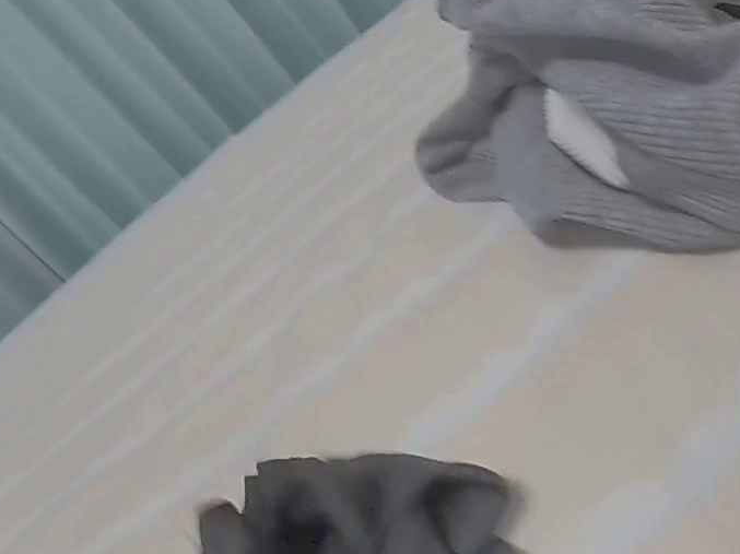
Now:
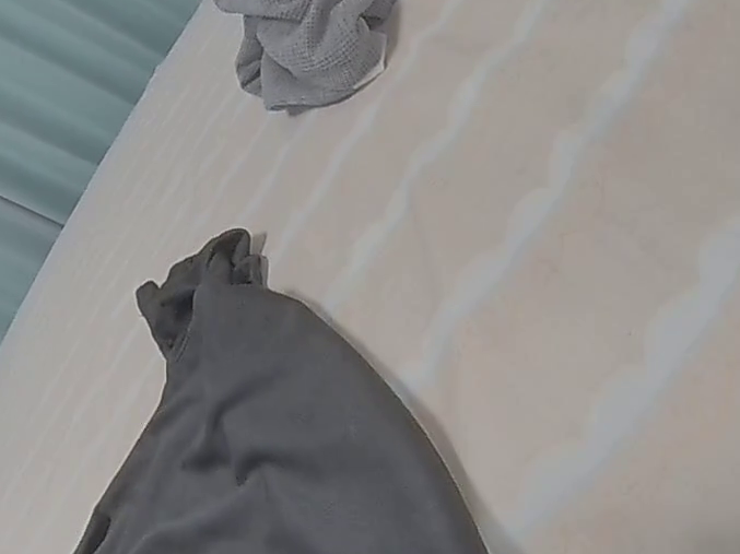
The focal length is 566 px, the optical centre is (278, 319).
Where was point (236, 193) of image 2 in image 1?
[409, 357]
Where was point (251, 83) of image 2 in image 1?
[448, 171]
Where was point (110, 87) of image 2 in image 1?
[165, 152]
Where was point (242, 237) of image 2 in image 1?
[489, 491]
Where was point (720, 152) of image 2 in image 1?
out of view
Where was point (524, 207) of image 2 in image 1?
out of view
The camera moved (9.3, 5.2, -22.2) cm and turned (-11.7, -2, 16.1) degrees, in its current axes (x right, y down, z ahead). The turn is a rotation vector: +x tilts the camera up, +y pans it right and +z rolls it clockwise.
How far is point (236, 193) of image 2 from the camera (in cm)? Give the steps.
Match in image 1: (409, 357)
Lens distortion: small
Without the rotation = (409, 357) rotated by (11.7, 2, -16.1) degrees = (421, 200)
Parallax in x = 421 - 236 = 185 px
Pixels from centre = 421 - 278 = 143 px
Depth = (focal length * move right - pixels from centre * move ahead) / parallax = (566 * 9.3 - 143 * (-22.2)) / 185 = (5263.8 - (-3174.6)) / 185 = 8438.4 / 185 = 45.6 cm
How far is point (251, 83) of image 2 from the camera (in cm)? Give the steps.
Match in image 1: (448, 171)
Lens distortion: too large to triangulate
Depth ~ 50.0 cm
